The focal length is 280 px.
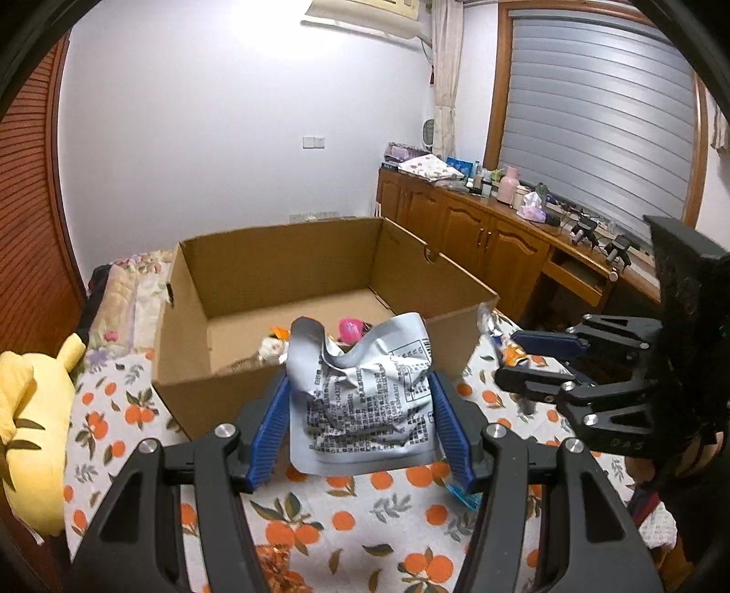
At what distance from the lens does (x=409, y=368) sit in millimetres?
107

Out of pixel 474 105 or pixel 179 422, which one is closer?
pixel 179 422

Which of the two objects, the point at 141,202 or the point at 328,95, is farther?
the point at 328,95

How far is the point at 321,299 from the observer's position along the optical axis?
17.20 inches

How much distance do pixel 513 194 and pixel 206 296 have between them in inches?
66.68

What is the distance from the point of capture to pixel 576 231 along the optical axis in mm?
1087

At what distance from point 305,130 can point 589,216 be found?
6.421 feet

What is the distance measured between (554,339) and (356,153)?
86.85 inches

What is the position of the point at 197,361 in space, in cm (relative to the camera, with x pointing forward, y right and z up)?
(24.6, -16.9, -6.0)

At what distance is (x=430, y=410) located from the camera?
0.102 metres

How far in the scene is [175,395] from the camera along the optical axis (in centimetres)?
14.0

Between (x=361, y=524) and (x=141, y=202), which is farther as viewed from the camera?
(x=141, y=202)

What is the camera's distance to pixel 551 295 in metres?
1.371

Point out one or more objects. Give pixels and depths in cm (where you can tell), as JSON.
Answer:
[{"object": "shuttered window", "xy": [598, 118]}, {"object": "orange-patterned cloth", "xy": [347, 525], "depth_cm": 17.6}, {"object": "yellow plush toy", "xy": [32, 433]}, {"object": "crumpled grey pouch", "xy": [365, 401], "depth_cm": 9.9}, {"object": "cardboard box", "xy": [237, 392], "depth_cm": 16.2}]

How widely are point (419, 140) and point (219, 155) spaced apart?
1662 millimetres

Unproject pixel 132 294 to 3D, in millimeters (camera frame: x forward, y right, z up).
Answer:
(722, -794, 28)

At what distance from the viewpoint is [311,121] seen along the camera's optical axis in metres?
1.690

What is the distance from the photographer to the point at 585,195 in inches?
46.78
